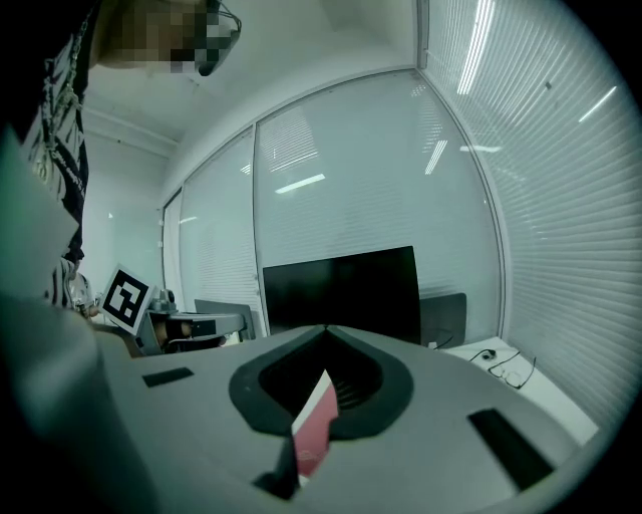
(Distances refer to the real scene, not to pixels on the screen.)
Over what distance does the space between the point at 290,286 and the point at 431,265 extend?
1.820 feet

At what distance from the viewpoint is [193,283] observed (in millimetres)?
1152

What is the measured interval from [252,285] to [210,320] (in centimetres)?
76.6

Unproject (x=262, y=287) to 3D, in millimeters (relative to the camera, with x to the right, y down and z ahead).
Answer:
(-355, 191, 823)

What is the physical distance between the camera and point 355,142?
61.7cm

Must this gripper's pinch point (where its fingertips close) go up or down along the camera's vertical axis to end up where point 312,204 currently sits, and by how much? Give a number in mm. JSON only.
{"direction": "up", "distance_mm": 293}

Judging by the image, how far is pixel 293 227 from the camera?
742 mm

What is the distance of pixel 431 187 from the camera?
1.671ft

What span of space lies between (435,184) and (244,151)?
1217 mm

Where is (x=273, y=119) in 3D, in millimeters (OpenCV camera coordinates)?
(-351, -930, 814)

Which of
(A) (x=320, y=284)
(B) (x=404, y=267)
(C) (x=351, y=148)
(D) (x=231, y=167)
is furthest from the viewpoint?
(D) (x=231, y=167)

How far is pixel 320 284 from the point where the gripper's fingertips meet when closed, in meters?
0.400

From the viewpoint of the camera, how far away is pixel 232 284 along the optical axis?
921mm

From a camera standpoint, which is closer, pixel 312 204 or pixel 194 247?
pixel 312 204

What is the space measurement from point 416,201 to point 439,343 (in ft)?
1.927

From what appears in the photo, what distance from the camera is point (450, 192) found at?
1.572ft

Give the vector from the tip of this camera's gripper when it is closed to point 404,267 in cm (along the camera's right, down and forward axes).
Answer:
(23.8, -1.5, 29.7)

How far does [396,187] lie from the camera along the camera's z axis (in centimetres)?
56.3

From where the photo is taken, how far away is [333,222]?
66.7 centimetres

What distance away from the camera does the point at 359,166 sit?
61.6 cm

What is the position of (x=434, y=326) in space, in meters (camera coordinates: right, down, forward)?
(0.433, 0.283, 0.481)

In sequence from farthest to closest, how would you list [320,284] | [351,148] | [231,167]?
[231,167]
[351,148]
[320,284]

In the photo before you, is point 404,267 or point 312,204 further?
point 312,204

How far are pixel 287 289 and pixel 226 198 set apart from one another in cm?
88.6

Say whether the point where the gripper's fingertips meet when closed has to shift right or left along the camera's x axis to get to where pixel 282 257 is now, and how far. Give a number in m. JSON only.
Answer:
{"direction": "left", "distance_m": 0.210}

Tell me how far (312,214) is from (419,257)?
0.505 m

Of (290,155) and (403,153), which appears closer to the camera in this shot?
(403,153)
